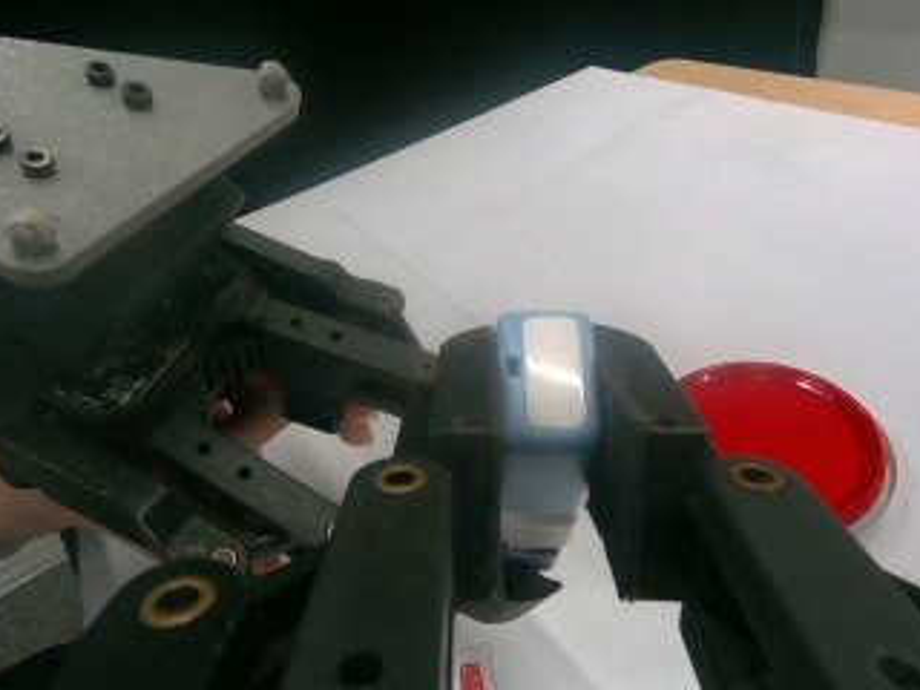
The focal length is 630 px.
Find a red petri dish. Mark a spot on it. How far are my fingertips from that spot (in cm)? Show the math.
Where the fingertips would meet: at (534, 380), depth ~ 11.2 cm
Red petri dish: at (783, 418), depth ~ 21.7 cm
Forward = object depth - fingertip depth = 21.7 - 11.2 = 10.5 cm
Right of the fingertips ~ 9.5 cm
Down from the fingertips ~ 1.9 cm
Distance = sqrt(forward**2 + right**2 + down**2) = sqrt(10.5**2 + 9.5**2 + 1.9**2) = 14.3 cm
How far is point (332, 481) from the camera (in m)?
0.256
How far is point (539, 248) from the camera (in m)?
0.361
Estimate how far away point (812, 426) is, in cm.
21.2
